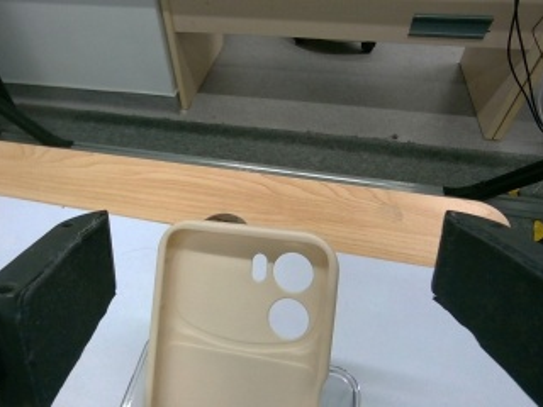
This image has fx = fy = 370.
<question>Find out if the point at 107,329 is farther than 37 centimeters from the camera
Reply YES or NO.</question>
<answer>NO</answer>
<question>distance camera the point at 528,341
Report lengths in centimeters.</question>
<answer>Approximately 7.3 centimeters</answer>
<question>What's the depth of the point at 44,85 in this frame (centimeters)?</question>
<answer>Approximately 151.1 centimeters</answer>
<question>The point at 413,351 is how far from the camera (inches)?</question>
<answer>Approximately 9.6 inches</answer>
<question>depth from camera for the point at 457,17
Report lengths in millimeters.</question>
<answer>Approximately 1094 millimeters</answer>
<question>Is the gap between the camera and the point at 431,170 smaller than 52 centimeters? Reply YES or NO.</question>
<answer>NO</answer>
